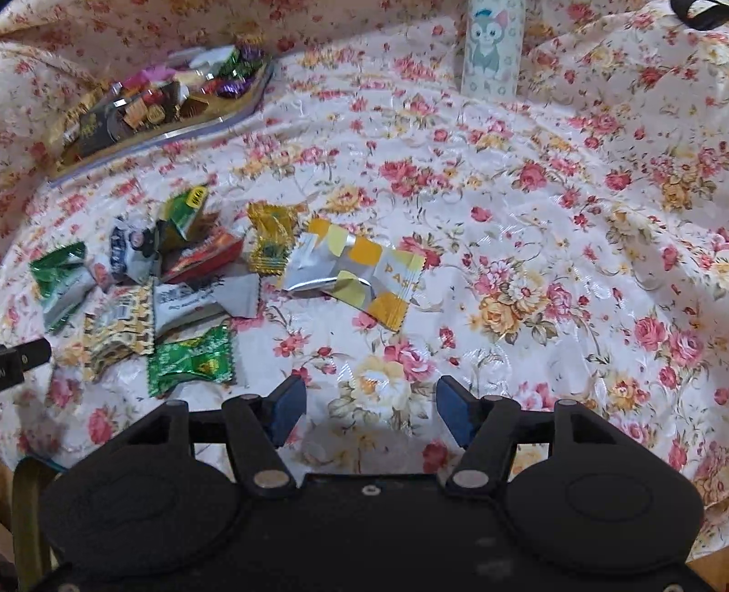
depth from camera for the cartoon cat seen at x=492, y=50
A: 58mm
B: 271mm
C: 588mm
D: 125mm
B: 271mm
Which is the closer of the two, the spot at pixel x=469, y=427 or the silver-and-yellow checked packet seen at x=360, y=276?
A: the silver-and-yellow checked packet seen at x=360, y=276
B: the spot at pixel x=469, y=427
B: the spot at pixel x=469, y=427
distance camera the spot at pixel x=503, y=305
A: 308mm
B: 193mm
B: 193mm
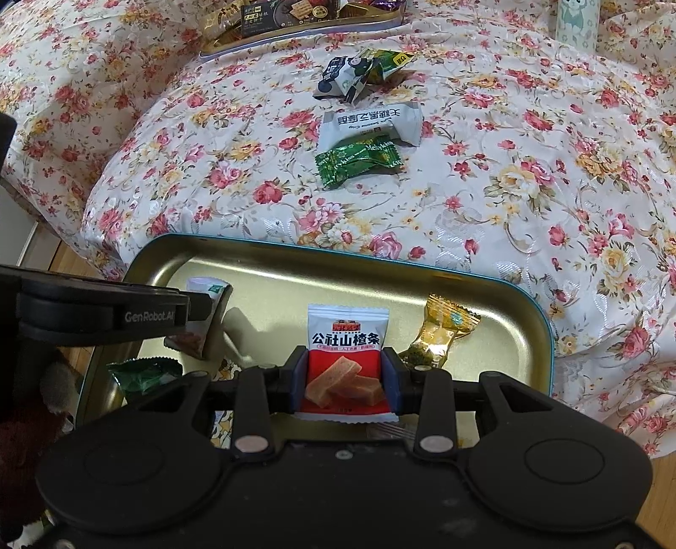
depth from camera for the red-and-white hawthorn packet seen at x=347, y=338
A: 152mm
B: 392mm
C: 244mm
A: 152mm
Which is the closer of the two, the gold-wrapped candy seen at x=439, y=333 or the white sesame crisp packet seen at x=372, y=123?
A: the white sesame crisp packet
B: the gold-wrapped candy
B: the gold-wrapped candy
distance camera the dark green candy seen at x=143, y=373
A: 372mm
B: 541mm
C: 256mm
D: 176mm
D: 176mm
